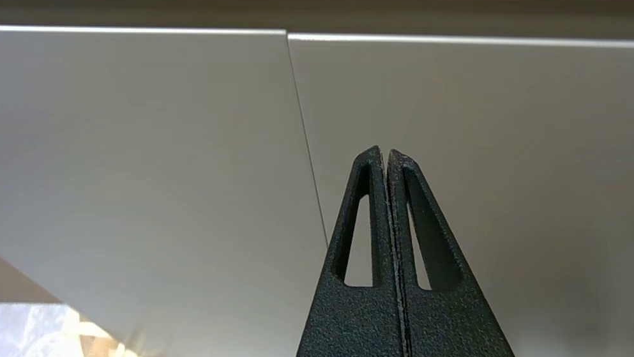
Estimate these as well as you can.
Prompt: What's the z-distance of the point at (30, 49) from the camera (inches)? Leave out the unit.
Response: 11.9

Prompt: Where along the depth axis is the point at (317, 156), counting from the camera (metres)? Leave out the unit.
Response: 0.330

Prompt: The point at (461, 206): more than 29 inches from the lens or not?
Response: no

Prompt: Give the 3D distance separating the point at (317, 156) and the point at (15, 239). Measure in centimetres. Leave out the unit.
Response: 45.5

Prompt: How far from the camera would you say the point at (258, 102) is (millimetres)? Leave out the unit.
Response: 300

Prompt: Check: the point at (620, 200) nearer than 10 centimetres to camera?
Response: no

